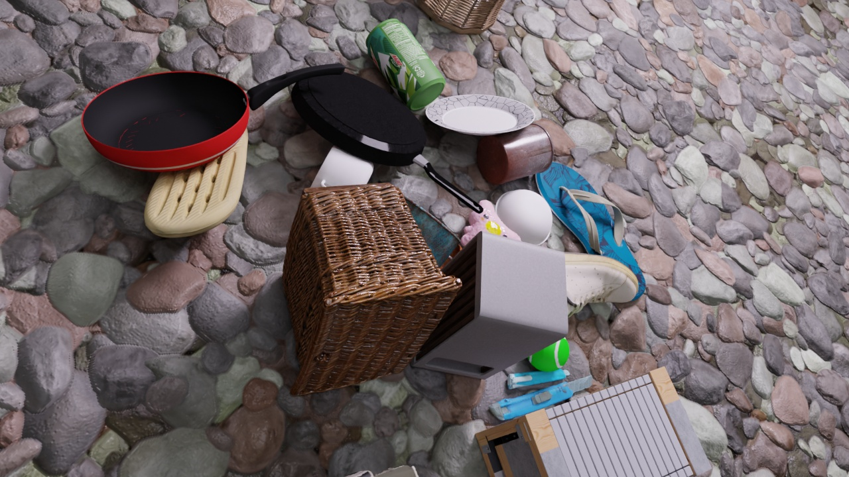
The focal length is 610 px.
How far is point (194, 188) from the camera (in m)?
0.80
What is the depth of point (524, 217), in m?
1.03
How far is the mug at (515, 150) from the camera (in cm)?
107.2
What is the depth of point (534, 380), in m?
0.93
